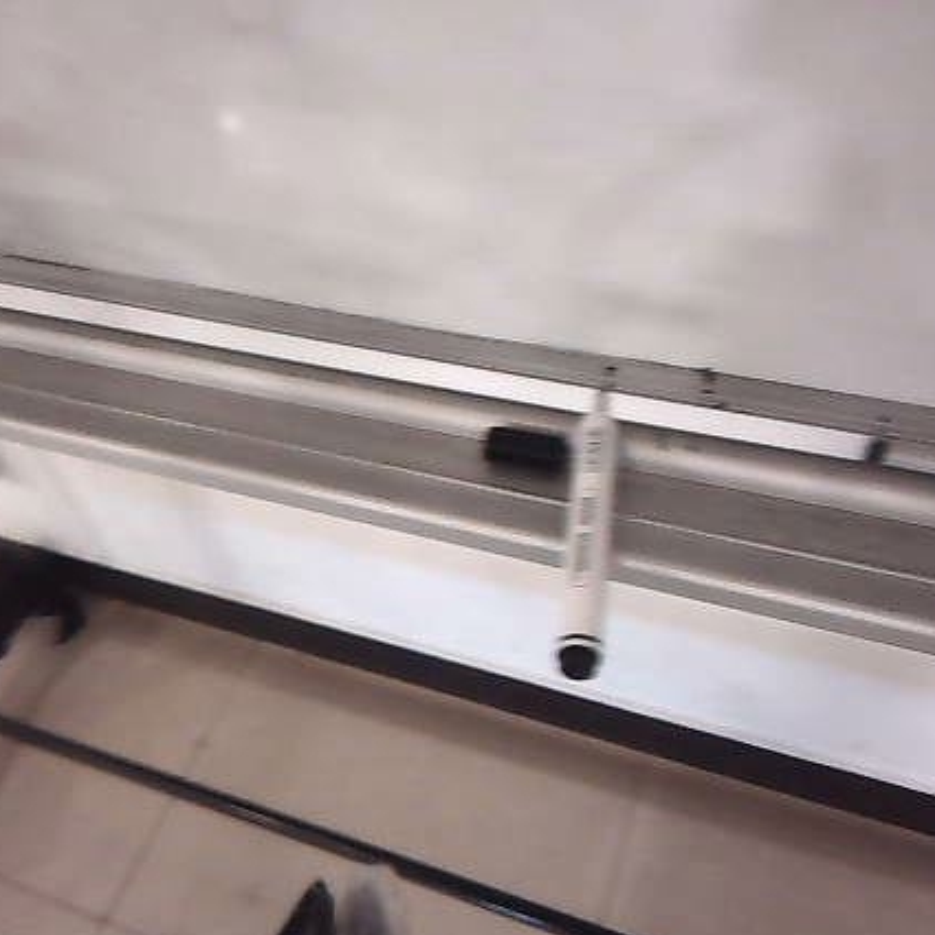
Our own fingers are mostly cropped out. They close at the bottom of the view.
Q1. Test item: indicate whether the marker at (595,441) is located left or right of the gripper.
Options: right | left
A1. right

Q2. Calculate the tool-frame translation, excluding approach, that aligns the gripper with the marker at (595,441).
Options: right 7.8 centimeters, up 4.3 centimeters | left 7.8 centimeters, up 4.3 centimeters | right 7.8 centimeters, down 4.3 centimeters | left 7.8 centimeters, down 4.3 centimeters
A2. right 7.8 centimeters, down 4.3 centimeters

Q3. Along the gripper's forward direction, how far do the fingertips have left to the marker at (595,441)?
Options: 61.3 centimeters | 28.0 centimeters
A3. 28.0 centimeters

